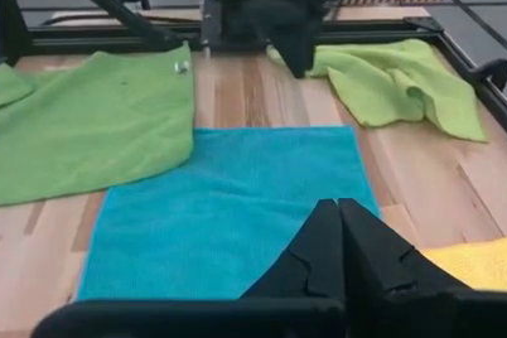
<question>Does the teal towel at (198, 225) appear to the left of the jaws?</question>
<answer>Yes.</answer>
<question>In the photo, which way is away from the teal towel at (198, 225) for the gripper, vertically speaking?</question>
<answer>Up.</answer>
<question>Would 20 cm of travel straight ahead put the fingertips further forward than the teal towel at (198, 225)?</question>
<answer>No.</answer>
